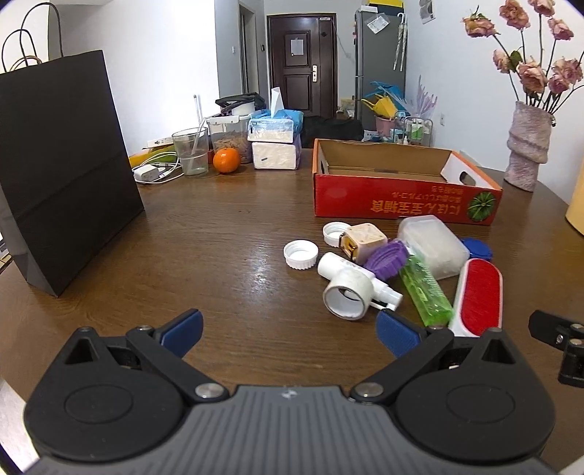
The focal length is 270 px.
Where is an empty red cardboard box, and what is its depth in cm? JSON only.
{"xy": [402, 199], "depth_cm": 38.7}
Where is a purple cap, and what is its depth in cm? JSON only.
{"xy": [389, 258], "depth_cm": 28.2}
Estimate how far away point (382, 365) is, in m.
0.214
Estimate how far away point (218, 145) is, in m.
0.638
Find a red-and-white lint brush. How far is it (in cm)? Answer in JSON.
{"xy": [478, 292], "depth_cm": 23.4}
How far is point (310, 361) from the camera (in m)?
0.223
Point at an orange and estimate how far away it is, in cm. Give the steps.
Position in the image: (226, 161)
Edge pixels: (212, 160), (241, 160)
Size in the image = 241 - 212 = 29 px
Real size ~ 6.5 cm
Distance from the camera = focal length * real size / size in the image = 270 * 6.5 / 29 = 60.5 cm
